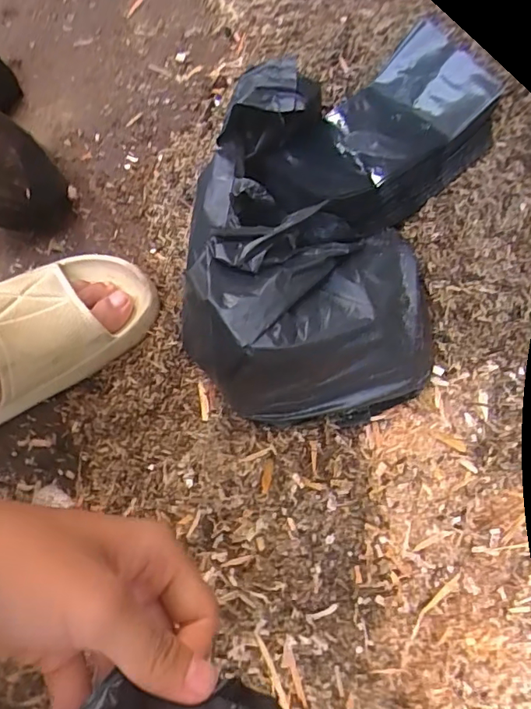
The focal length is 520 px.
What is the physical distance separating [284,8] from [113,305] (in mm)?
401

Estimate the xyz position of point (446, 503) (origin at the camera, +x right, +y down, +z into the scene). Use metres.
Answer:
(0.136, 0.112, 0.393)

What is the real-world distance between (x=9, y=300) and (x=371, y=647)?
15.10 inches

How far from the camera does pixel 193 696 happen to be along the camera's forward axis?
20.6 cm

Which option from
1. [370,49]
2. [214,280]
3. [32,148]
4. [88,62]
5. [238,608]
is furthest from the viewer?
[88,62]

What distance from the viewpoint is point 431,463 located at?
38.9 centimetres

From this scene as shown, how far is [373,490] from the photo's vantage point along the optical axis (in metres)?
0.382

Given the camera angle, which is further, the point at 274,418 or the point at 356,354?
the point at 274,418

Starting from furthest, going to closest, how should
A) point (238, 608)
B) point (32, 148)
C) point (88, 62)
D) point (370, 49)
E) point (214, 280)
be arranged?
point (88, 62) > point (32, 148) > point (370, 49) > point (238, 608) > point (214, 280)

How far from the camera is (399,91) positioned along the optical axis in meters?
0.378

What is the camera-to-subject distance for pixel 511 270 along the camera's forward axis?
0.375 m

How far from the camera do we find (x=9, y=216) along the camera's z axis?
0.469m

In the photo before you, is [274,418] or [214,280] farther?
[274,418]

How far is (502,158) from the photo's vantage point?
1.247 feet

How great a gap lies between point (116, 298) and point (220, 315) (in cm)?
19.0

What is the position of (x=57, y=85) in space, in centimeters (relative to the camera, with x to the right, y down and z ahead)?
(-22.3, -28.8, 56.0)

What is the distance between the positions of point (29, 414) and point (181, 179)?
0.848 ft

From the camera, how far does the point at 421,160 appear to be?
1.184 ft

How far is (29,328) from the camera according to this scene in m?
0.415

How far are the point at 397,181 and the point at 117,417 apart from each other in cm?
28.4

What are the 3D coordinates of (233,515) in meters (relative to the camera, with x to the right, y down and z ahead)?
(-0.023, 0.113, 0.367)

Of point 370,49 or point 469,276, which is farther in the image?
point 370,49

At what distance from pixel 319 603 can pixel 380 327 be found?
0.197 m
